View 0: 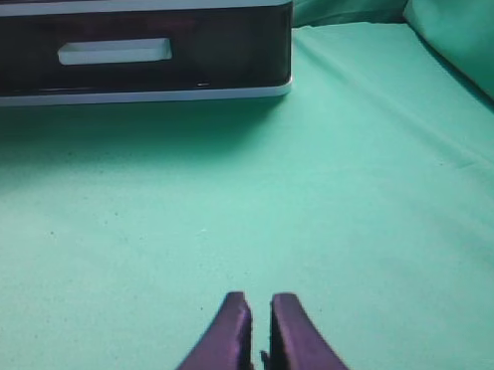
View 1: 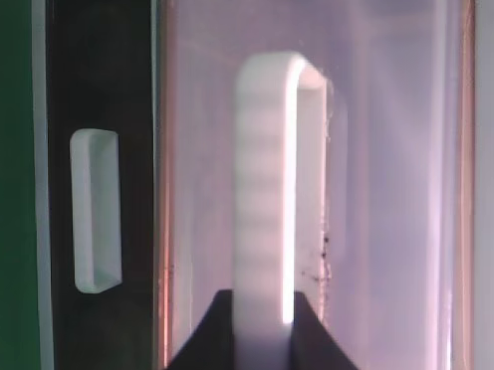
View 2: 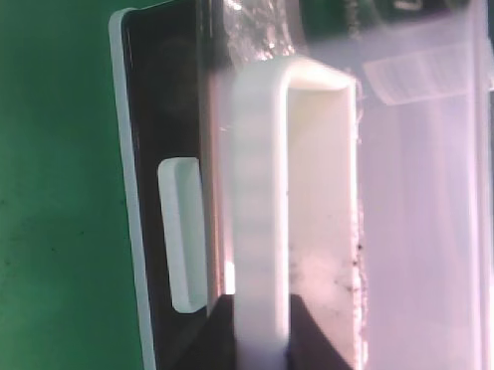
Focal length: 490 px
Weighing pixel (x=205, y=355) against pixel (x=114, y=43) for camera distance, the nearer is pixel (x=205, y=355).
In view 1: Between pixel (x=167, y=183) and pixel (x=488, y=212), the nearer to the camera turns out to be pixel (x=488, y=212).
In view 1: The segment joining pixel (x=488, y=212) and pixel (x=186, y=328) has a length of 18.5 centimetres.
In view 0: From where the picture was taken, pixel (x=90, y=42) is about 46.3 centimetres away.
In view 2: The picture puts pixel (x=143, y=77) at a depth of 34.9 centimetres.
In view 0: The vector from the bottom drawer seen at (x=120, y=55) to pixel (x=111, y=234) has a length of 18.4 centimetres.
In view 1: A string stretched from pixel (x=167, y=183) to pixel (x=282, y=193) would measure 21.4 centimetres.
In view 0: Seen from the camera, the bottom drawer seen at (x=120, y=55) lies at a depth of 44.1 centimetres.
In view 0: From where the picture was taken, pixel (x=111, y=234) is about 33.8 centimetres away.
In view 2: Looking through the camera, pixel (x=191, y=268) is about 31.0 centimetres away.
